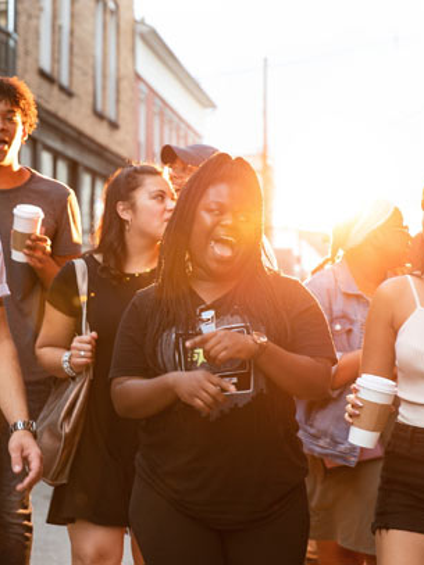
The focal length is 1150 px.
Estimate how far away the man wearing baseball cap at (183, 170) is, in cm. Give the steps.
Edge pixels: (160, 151), (218, 151)
Actual span ≈ 27.4 cm
Span in the image = 218 - 160 = 58 px
Depth = focal length · actual span / span in the image = 1150 · 27.4 / 58 = 543.3 cm
